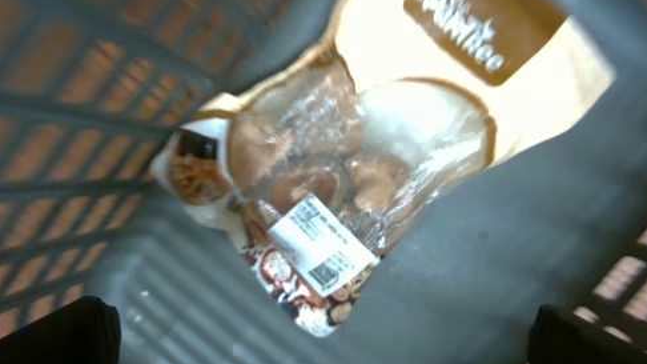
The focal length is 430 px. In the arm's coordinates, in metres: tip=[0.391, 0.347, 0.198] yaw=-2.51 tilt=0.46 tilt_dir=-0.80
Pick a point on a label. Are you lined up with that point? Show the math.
Label: pixel (328, 256)
Spot straight below the gripper: (333, 234)
Gap right in the image ≈ -0.002 m
Gap up in the image ≈ -0.012 m
Image right, in the arm's axes = (cos(yaw), sin(yaw)) = (cos(-2.51), sin(-2.51)) = (-0.807, -0.590)
Image up, in the arm's axes = (-sin(yaw), cos(yaw)) = (0.590, -0.807)
Move = gap right · image right + gap up · image up = -0.002 · (-0.807, -0.590) + (-0.012) · (0.590, -0.807) = (-0.005, 0.011) m
Goal = tip + move = (0.391, 0.347) + (-0.005, 0.011) = (0.386, 0.358) m
Distance to move = √((-0.005)² + 0.011²) = 0.012 m
Lined up (within 0.02 m)? 0.012 < 0.02, so yes
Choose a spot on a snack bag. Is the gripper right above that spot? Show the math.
Snack bag: pixel (453, 74)
Spot straight below the gripper: (333, 234)
Gap right in the image ≈ 0.062 m
Gap up in the image ≈ 0.085 m
Image right, in the arm's axes = (cos(yaw), sin(yaw)) = (cos(-2.51), sin(-2.51)) = (-0.807, -0.590)
Image up, in the arm's axes = (-sin(yaw), cos(yaw)) = (0.590, -0.807)
Move = gap right · image right + gap up · image up = 0.062 · (-0.807, -0.590) + 0.085 · (0.590, -0.807) = (0.000, -0.105) m
Goal = tip + move = (0.391, 0.347) + (0.000, -0.105) = (0.391, 0.242) m
Distance to move = √(0.000² + (-0.105)²) = 0.105 m
Lined up (within 0.02 m)? 0.105 ≥ 0.02, so no
